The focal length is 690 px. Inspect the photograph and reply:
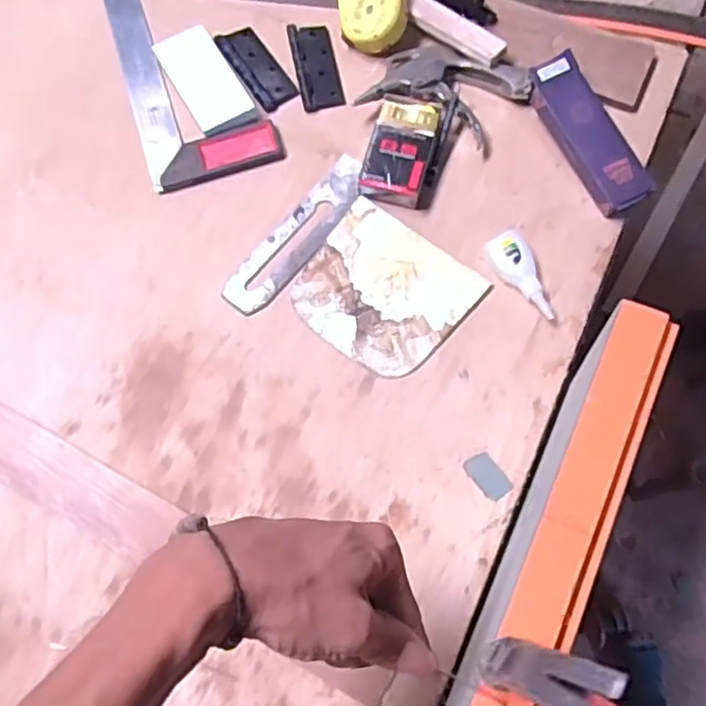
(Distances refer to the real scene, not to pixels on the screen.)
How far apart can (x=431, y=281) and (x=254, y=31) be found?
1.095 ft

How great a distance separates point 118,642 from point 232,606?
48 millimetres

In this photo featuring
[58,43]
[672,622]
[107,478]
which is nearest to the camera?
[107,478]

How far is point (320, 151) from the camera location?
660mm

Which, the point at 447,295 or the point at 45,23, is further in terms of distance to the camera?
the point at 45,23

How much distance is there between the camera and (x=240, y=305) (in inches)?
23.92

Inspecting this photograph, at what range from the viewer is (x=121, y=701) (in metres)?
0.263

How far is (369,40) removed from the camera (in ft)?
2.219

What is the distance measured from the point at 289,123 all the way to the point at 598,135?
0.951ft

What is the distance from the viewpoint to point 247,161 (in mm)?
655

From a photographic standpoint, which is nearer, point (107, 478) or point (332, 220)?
point (107, 478)

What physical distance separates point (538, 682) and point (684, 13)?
0.717 meters

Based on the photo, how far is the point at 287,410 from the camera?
1.887 ft

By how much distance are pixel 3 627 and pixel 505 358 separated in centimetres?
45.1

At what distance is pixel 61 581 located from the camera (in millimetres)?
535

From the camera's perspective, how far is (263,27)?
709mm

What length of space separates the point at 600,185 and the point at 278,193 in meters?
0.294

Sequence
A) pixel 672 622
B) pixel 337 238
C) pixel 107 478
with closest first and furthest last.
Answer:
pixel 107 478
pixel 337 238
pixel 672 622

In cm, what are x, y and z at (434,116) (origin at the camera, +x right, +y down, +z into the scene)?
(7.6, -22.1, 64.1)

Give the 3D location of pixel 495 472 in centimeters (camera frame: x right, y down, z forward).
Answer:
(11.5, 9.7, 55.4)

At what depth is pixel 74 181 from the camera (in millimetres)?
657

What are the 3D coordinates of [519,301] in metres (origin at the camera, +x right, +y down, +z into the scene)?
(0.145, -0.045, 0.598)

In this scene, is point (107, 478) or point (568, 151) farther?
point (568, 151)
